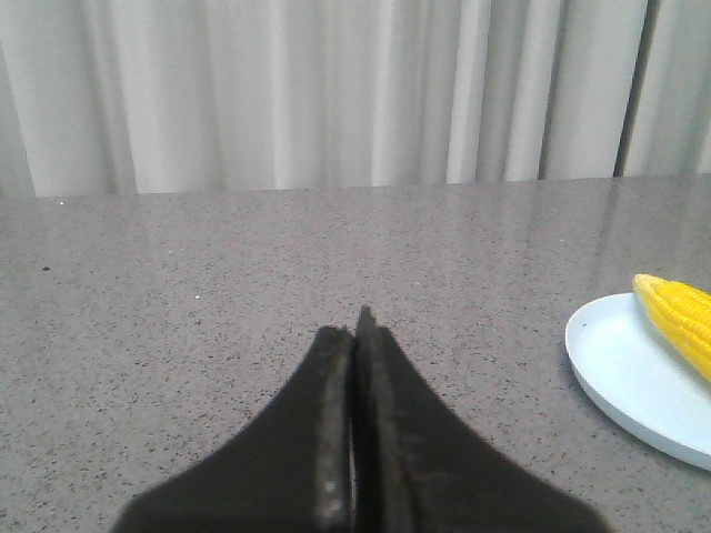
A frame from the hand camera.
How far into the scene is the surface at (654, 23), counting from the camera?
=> Looks like 72.5 cm.
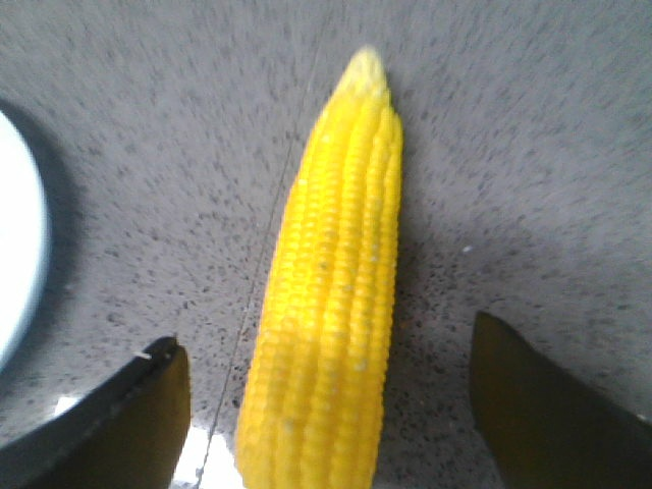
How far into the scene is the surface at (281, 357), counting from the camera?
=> Looks like 16.8 cm.
